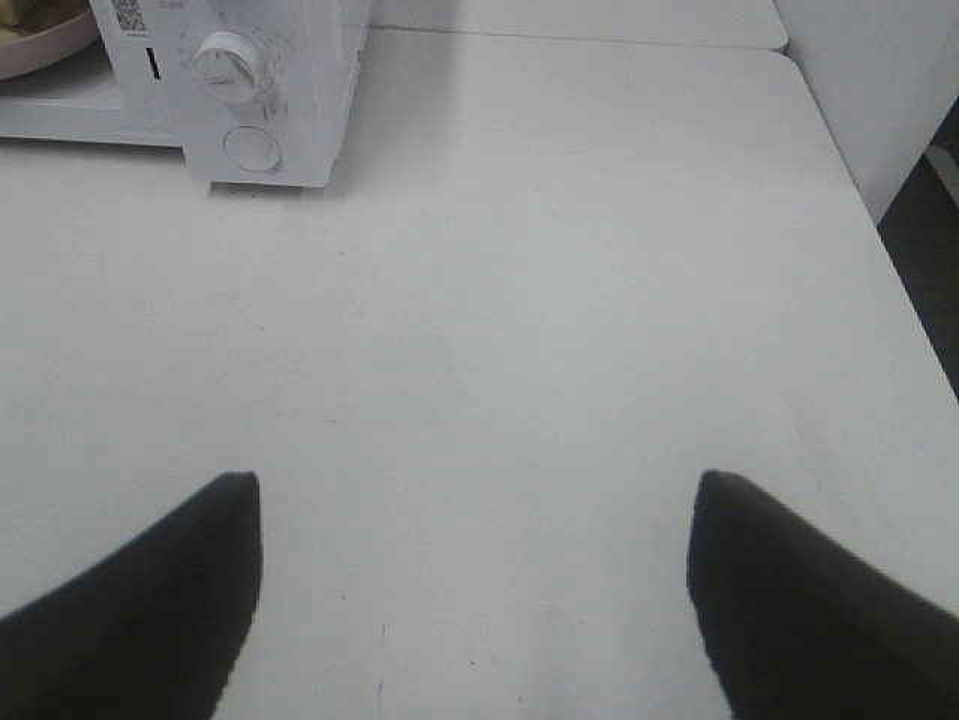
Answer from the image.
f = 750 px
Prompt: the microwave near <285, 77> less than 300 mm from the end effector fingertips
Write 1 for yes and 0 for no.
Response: 0

